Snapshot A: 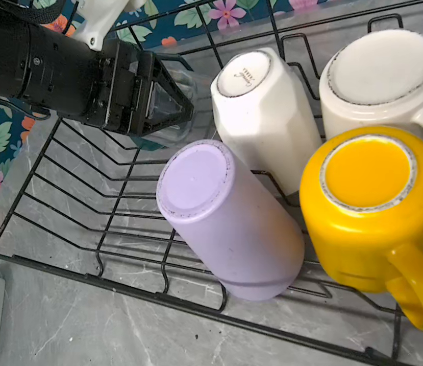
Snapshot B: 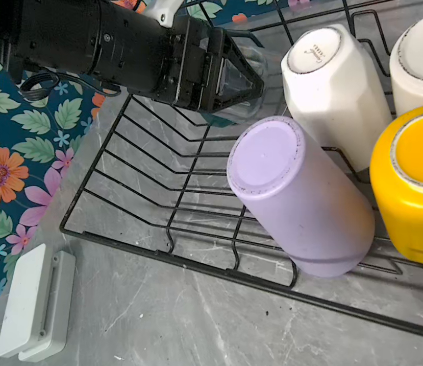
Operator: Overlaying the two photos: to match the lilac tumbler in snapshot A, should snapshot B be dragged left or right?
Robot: Left.
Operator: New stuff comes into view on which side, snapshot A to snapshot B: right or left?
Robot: Left.
